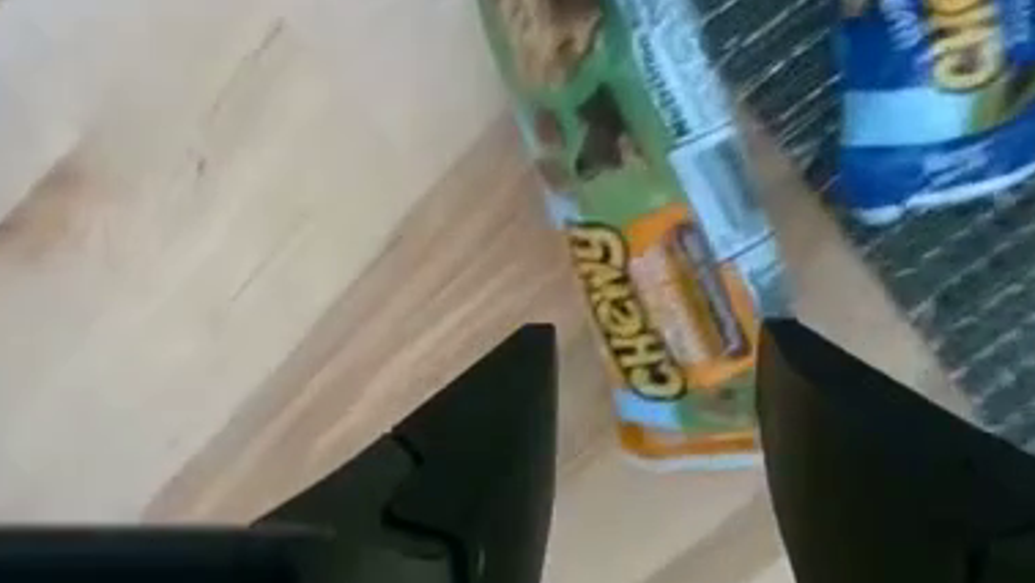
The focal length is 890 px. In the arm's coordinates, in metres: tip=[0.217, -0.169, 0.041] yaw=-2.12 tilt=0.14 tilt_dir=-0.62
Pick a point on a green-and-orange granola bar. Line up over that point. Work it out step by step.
Green-and-orange granola bar: pixel (644, 217)
Going straight down, the gripper lands at: (645, 280)
Offset right in the picture ≈ 0.000 m
Offset up in the picture ≈ 0.010 m
Picture right, in the arm's axes = (cos(yaw), sin(yaw)) = (cos(-2.12), sin(-2.12)) = (-0.522, -0.853)
Picture up, in the arm's axes = (-sin(yaw), cos(yaw)) = (0.853, -0.522)
Move = offset right * picture right + offset up * picture up = 0.000 * (-0.522, -0.853) + 0.010 * (0.853, -0.522) = (0.009, -0.005) m
Target = tip + move = (0.217, -0.169) + (0.009, -0.005) = (0.226, -0.174) m
Distance to move = sqrt(0.009^2 + (-0.005)^2) = 0.010 m
Lined up already (within 0.02 m)? 0.010 < 0.02, so yes
